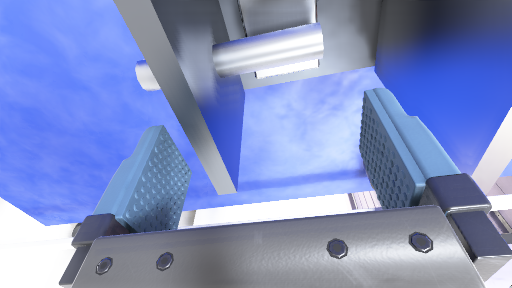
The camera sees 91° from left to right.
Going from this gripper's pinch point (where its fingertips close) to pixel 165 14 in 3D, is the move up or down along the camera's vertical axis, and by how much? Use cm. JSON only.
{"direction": "up", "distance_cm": 4.8}

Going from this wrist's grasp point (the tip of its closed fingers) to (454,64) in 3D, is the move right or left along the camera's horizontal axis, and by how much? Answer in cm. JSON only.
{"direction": "right", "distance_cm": 9.2}

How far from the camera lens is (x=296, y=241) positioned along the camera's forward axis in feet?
0.20

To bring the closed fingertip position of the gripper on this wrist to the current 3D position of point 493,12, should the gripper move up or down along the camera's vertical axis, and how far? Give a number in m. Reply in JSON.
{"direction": "up", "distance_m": 0.047}

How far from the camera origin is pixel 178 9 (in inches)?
4.49

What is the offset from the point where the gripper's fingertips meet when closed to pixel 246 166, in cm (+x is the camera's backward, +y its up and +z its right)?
(-26.1, -3.8, -1.9)

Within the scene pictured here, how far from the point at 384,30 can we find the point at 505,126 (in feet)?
0.42

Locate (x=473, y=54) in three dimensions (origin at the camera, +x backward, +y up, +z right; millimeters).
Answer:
(-110, 39, 94)

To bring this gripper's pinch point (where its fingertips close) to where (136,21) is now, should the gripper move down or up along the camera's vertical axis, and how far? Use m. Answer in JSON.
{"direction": "up", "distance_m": 0.042}

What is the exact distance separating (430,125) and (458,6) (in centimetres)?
6.5

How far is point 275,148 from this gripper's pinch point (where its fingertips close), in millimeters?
234

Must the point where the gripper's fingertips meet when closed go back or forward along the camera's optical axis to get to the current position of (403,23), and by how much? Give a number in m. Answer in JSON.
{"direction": "forward", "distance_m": 0.036}

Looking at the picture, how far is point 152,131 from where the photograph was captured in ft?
0.40

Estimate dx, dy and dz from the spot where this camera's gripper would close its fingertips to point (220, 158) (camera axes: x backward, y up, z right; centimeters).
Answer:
(-1.5, -1.2, -2.5)

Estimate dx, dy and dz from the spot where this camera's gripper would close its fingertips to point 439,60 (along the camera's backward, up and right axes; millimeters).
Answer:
(-3, 41, 93)

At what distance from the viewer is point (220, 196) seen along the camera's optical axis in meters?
0.45

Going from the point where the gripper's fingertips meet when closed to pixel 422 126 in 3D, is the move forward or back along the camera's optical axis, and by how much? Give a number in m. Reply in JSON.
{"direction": "back", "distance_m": 0.043}

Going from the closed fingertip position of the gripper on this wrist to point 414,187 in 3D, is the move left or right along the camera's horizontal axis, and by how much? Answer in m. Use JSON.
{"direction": "right", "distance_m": 0.042}

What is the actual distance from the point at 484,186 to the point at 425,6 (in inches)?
3.95

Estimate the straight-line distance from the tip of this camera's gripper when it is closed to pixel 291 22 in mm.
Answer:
89
